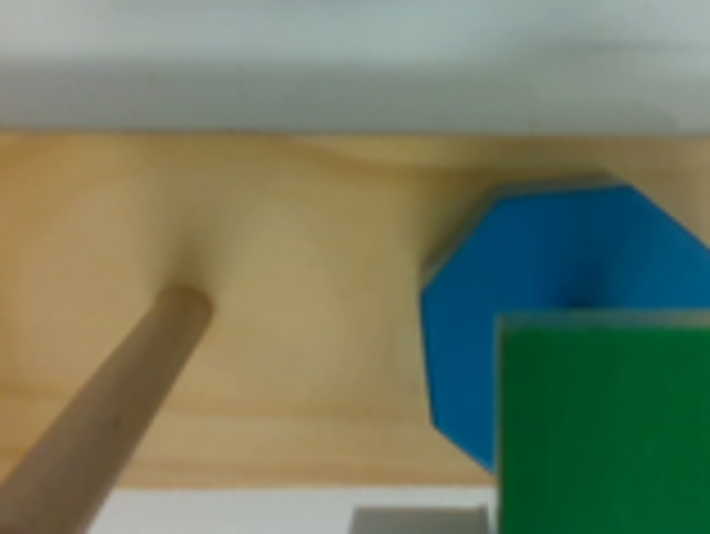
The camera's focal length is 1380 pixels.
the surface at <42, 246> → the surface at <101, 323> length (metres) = 0.02
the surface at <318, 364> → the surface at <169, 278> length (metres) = 0.04
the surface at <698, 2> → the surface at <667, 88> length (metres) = 0.02
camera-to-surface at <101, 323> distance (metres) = 0.34
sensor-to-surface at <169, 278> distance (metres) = 0.34
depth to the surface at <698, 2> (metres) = 0.34
